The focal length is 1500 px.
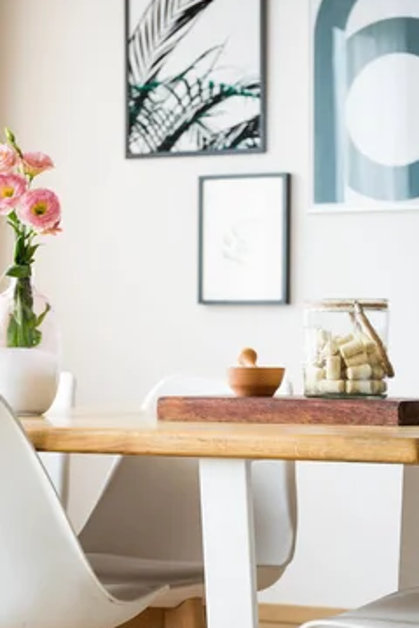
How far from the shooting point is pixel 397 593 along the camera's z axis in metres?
2.28

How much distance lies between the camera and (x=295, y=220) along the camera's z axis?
15.3 ft

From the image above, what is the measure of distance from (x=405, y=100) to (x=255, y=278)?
715 millimetres

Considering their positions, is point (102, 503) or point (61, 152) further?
point (61, 152)

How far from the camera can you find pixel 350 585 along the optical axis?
4562mm

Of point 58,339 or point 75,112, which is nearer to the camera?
point 58,339

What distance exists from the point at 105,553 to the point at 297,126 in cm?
210

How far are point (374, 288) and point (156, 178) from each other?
32.0 inches

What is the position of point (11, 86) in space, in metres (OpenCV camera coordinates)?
(-0.66, -0.76, 5.05)

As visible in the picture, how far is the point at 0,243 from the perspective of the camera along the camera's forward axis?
5.06 meters

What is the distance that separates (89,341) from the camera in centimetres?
491

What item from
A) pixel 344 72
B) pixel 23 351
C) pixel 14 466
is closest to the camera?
pixel 14 466

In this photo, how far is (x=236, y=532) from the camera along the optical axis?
78.1 inches

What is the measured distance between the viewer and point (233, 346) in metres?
4.74

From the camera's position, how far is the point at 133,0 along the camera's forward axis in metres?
4.86

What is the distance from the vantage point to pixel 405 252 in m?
4.51

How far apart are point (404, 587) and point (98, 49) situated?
2.83 meters

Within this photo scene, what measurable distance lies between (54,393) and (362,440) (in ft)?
2.95

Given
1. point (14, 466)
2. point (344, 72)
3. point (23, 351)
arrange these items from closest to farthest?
point (14, 466) < point (23, 351) < point (344, 72)

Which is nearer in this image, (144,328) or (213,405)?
(213,405)

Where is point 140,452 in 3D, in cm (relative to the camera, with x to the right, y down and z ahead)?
(-9, 18, 197)

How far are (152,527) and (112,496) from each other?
3.9 inches

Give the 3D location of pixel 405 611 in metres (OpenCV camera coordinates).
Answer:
(0.28, 0.42, 2.13)
